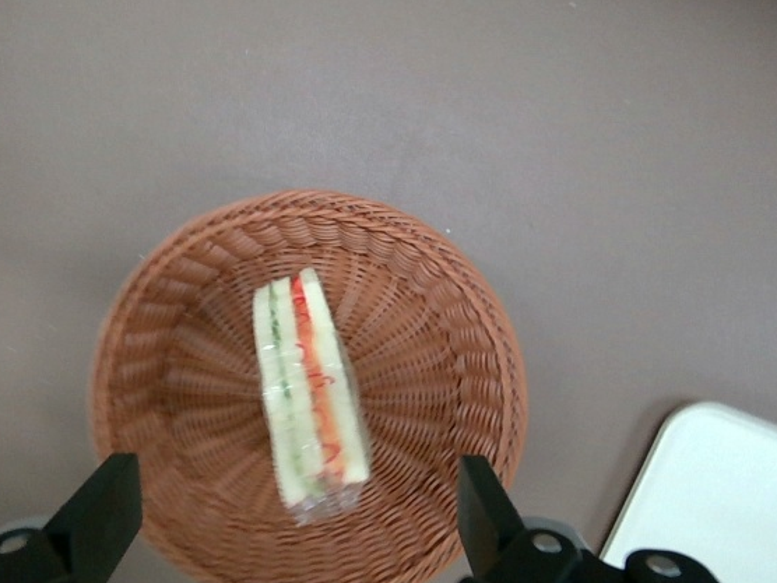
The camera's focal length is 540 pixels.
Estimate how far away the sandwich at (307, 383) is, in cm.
34.7
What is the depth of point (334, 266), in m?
0.390
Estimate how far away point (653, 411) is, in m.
0.416
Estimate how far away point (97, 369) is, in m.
0.357
